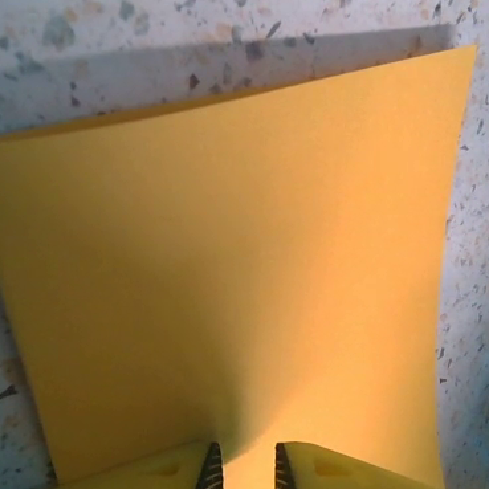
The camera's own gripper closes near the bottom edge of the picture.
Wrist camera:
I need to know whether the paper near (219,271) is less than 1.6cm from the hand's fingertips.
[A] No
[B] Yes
A
